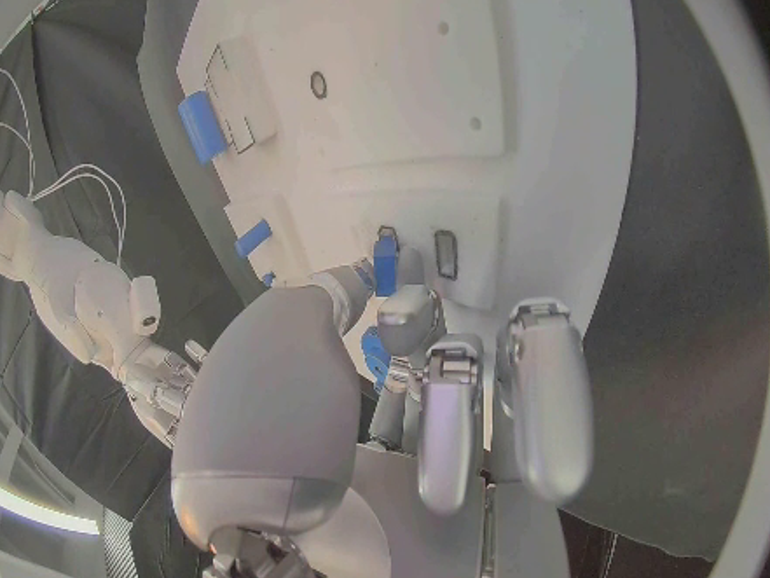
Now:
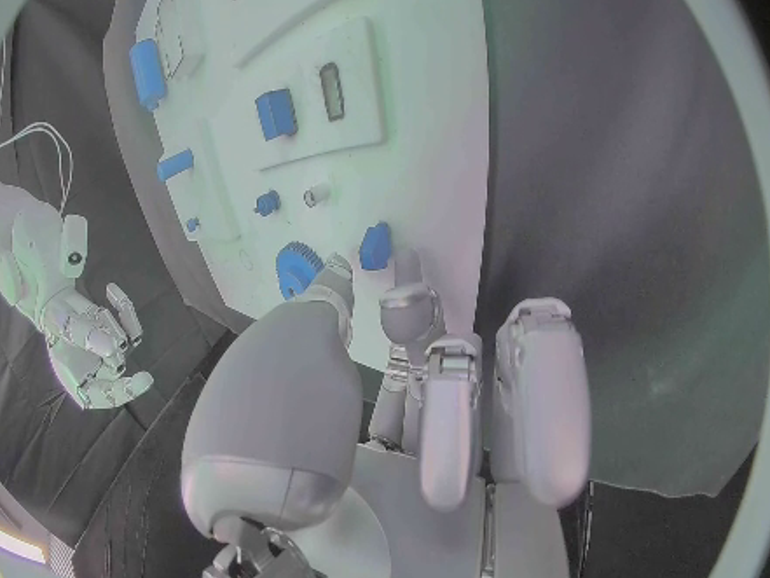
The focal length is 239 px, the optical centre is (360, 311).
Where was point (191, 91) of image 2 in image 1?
[260, 160]
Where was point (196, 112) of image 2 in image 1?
[269, 183]
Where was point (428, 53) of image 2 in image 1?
[552, 250]
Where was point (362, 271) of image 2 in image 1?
hidden
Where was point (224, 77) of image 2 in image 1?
[306, 168]
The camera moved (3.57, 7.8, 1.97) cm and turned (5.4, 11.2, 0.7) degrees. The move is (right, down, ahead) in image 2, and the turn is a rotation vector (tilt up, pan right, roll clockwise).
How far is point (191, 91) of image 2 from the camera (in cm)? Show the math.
In image 1: (260, 160)
Lens distortion: too large to triangulate
Depth ≈ 15.5 cm
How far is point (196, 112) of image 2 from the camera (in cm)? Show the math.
In image 1: (269, 183)
Lens distortion: too large to triangulate
Depth ≈ 16.6 cm
